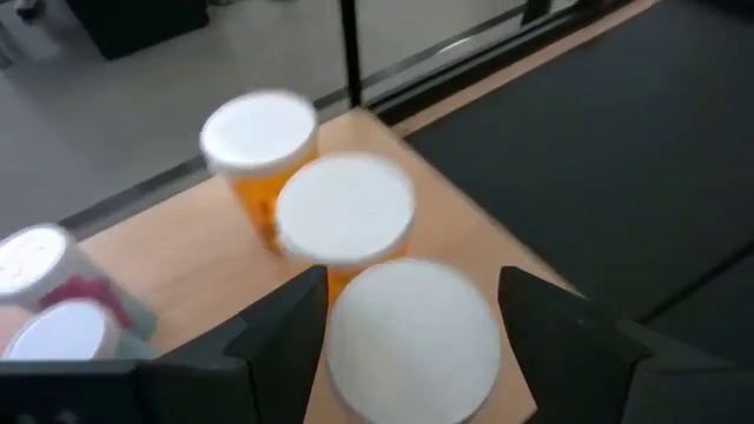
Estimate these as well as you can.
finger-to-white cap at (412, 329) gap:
2 cm
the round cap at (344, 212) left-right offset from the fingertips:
2 cm left
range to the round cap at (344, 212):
12 cm
